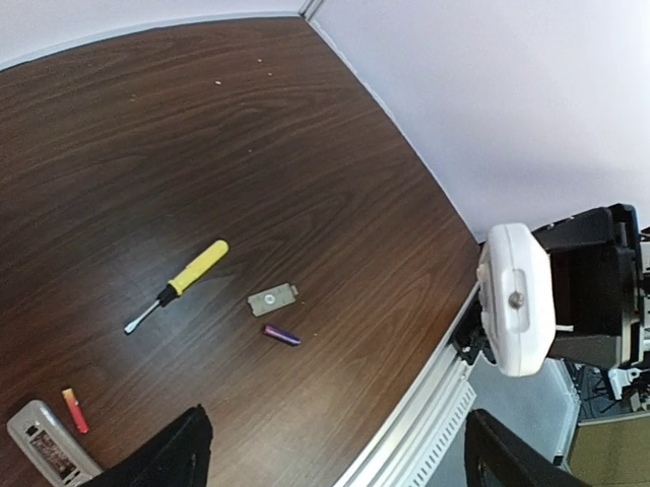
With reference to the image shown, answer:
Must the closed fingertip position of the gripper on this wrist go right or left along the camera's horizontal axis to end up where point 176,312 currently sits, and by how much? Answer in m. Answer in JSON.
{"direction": "left", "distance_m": 0.167}

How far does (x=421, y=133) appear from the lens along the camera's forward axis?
2.322 feet

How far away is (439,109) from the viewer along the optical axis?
2.149 feet

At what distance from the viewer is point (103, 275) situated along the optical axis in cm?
29.8

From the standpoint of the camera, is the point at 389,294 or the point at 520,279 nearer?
the point at 520,279

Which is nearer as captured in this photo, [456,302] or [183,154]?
[183,154]

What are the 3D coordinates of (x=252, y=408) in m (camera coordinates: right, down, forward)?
(-0.088, 0.167, 0.338)

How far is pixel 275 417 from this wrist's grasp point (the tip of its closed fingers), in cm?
29.3

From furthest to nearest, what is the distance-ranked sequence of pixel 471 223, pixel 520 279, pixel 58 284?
pixel 471 223 > pixel 58 284 > pixel 520 279

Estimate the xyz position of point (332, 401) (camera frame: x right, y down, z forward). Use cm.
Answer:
(-0.2, 18.0, 39.1)

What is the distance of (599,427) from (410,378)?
2999 millimetres

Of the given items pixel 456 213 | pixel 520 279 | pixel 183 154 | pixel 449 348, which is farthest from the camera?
pixel 456 213

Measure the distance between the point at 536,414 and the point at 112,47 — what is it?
3.513 feet

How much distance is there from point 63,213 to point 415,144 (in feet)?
2.229

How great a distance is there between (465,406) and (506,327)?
0.502 metres

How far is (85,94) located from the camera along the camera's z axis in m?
0.338

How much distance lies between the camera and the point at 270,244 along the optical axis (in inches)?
16.62

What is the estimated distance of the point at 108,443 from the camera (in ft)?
0.799

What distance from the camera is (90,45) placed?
359 millimetres

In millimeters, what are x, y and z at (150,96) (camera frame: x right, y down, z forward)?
(-254, -218, 393)

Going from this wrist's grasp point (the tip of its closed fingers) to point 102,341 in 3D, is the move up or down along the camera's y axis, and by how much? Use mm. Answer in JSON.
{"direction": "down", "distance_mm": 33}

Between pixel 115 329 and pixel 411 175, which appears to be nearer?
pixel 115 329

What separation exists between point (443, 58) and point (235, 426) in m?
0.716

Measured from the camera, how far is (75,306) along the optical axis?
0.892 feet

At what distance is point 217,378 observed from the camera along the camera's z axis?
1.082 feet

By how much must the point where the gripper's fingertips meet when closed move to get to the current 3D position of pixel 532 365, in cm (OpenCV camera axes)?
(6.1, -1.8, -0.3)

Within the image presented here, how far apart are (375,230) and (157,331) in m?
0.348
